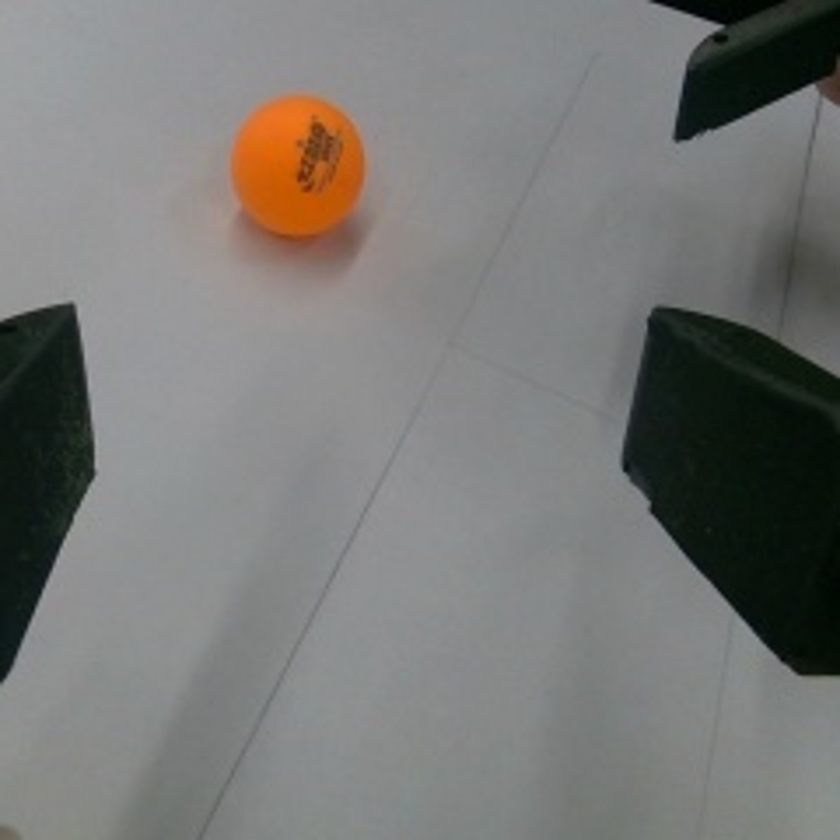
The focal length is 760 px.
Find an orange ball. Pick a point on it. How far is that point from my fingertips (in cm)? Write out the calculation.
Where the fingertips would meet: pixel (344, 387), depth ≈ 10.8 cm
Orange ball: pixel (299, 148), depth ≈ 20.9 cm
Ahead = object depth - fingertip depth = 20.9 - 10.8 = 10.1 cm
Right of the fingertips ≈ -0.8 cm
Down from the fingertips ≈ -7.0 cm
Distance = √(ahead² + right² + down²) = √(10.1² + (-0.8)² + (-7.0)²) = 12.3 cm
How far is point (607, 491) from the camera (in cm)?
20.3
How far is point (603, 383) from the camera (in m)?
0.224
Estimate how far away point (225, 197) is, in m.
0.247
